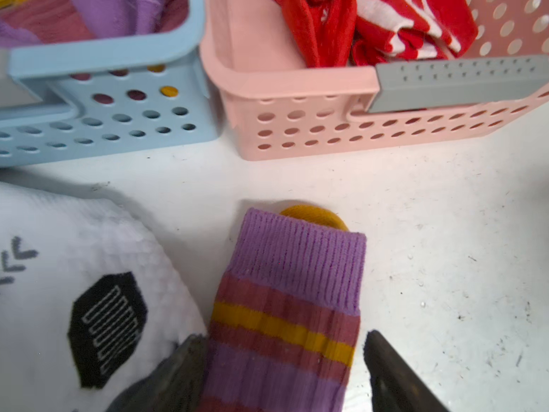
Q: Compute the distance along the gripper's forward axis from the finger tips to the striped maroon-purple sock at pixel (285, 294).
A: Approx. 3.6 centimetres
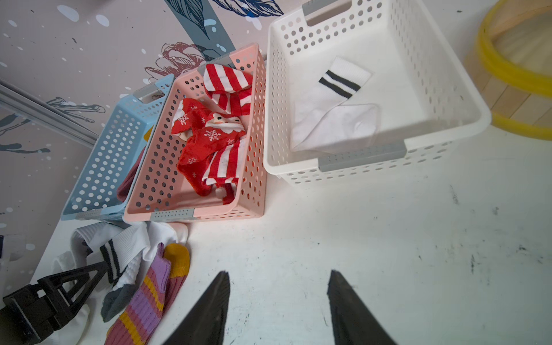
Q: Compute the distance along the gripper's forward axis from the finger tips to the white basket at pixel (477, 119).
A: Approx. 10.4 centimetres
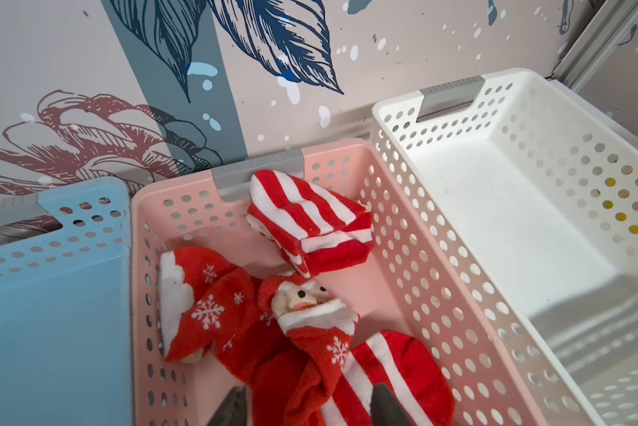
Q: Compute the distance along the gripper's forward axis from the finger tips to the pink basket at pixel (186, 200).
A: Approx. 16.5 centimetres
